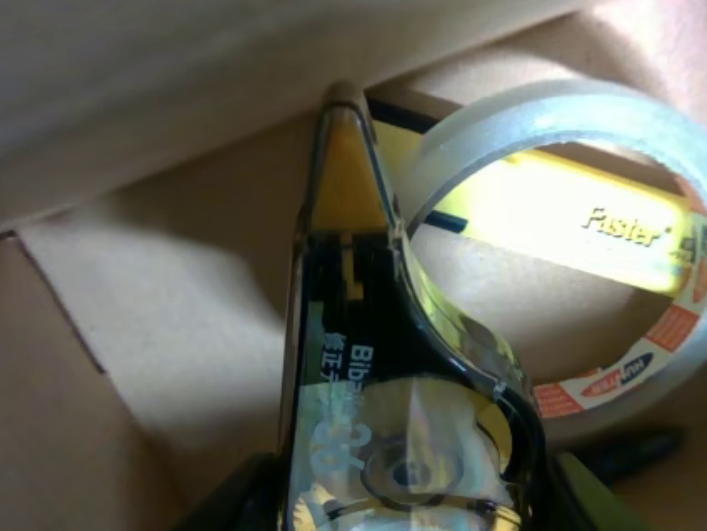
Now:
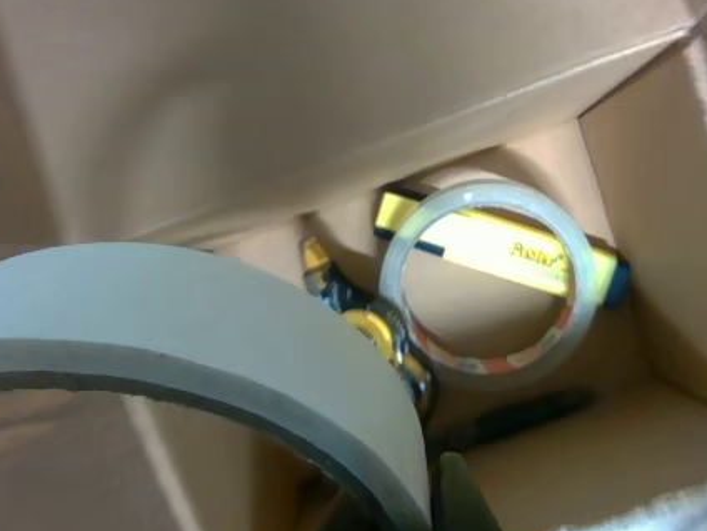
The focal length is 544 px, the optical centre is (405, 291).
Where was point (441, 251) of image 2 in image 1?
[460, 225]
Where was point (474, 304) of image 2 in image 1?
[507, 306]
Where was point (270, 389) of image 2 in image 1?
moved
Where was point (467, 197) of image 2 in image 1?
[524, 127]
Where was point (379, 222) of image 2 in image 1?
hidden
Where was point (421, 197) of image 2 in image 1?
[424, 125]
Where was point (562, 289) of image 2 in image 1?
[669, 285]
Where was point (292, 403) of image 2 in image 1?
moved
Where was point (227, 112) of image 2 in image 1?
out of view
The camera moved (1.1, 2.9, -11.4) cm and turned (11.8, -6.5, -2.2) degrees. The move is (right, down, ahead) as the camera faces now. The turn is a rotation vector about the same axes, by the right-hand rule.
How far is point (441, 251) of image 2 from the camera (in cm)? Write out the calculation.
In image 1: (460, 225)
Lens distortion: small
Corrected for the turn = (460, 225) rotated by (-11.8, 6.5, 2.2) degrees = (524, 341)
Disparity in y = 341 - 251 = 90 px
Pixels from centre = 341 - 291 = 50 px
Depth = (focal length × move down - pixels from centre × move ahead) / disparity = (544 × 2.9 - 50 × (-11.4)) / 90 = (1577.6 - (-570)) / 90 = 2147.6 / 90 = 23.9 cm
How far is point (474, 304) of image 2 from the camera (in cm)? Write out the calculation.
In image 1: (507, 306)
Lens distortion: small
Corrected for the turn = (507, 306) rotated by (-11.8, 6.5, 2.2) degrees = (574, 428)
Disparity in y = 428 - 304 = 124 px
Pixels from centre = 428 - 291 = 137 px
Depth = (focal length × move down - pixels from centre × move ahead) / disparity = (544 × 2.9 - 137 × (-11.4)) / 124 = (1577.6 - (-1561.8)) / 124 = 3139.4 / 124 = 25.3 cm
